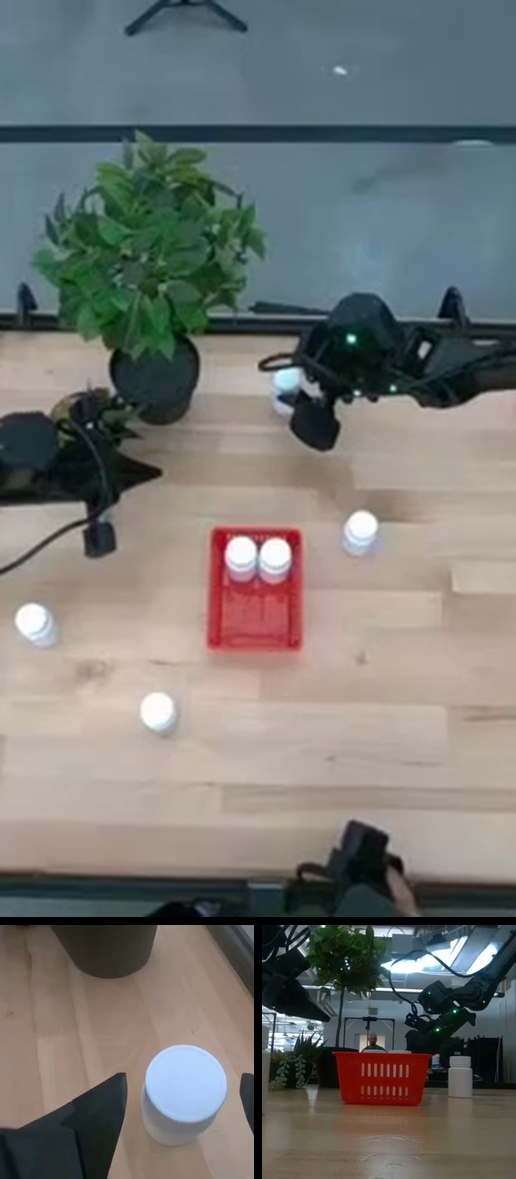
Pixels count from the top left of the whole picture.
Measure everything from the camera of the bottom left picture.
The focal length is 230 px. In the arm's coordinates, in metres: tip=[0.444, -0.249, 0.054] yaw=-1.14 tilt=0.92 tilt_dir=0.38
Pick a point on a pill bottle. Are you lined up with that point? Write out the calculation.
Pill bottle: pixel (183, 1093)
Going straight down, the gripper lands at: (183, 1090)
Offset right in the image ≈ -0.003 m
Offset up in the image ≈ -0.005 m
Image right, in the arm's axes = (cos(yaw), sin(yaw)) = (cos(-1.14), sin(-1.14)) = (0.418, -0.909)
Image up, in the arm's axes = (-sin(yaw), cos(yaw)) = (0.909, 0.418)
Move = offset right × image right + offset up × image up = -0.003 × (0.418, -0.909) + (-0.005) × (0.909, 0.418) = (-0.006, 0.001) m
Target = tip + move = (0.444, -0.249) + (-0.006, 0.001) = (0.438, -0.248) m
Length of the move = √((-0.006)² + 0.001²) = 0.006 m
Lined up (within 0.02 m)? 0.006 < 0.02, so yes
